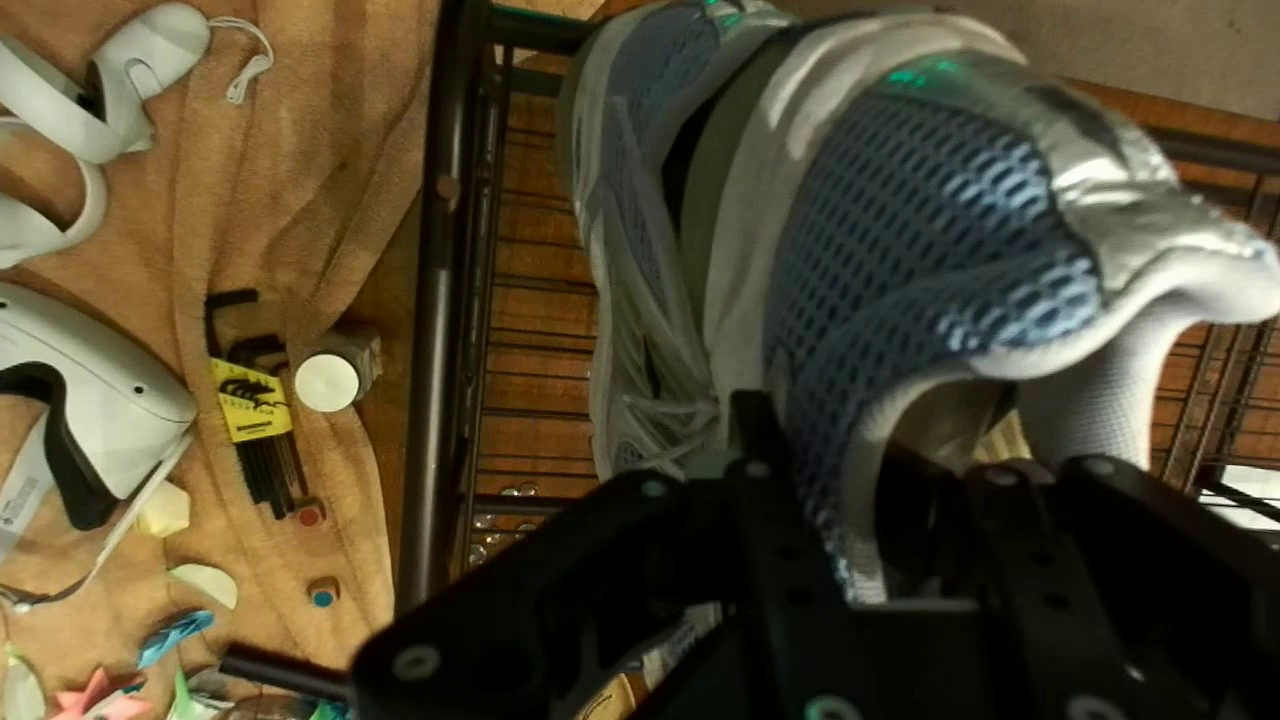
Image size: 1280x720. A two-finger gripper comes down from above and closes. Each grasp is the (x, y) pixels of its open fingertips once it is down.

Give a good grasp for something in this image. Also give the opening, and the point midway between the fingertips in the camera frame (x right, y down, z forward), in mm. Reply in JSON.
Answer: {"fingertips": [[300, 321], [356, 421]], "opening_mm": 84, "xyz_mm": [-232, 7, 539]}

